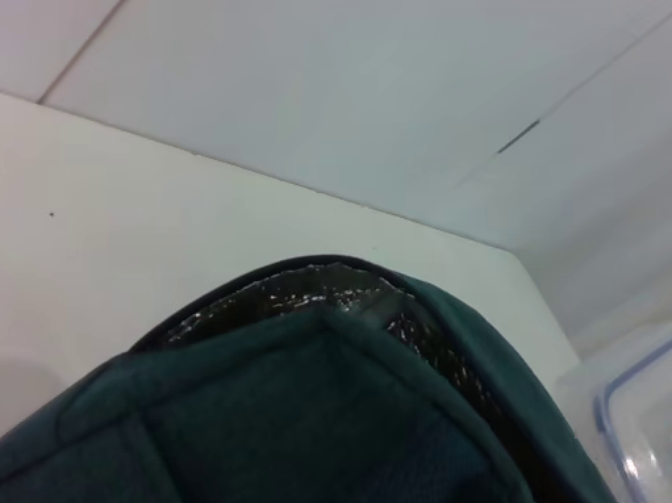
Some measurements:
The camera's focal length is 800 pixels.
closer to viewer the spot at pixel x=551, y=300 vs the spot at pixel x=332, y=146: the spot at pixel x=332, y=146
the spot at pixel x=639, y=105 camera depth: 28 inches
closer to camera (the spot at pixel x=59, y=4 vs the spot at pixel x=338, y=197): the spot at pixel x=59, y=4
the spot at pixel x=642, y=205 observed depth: 37 inches
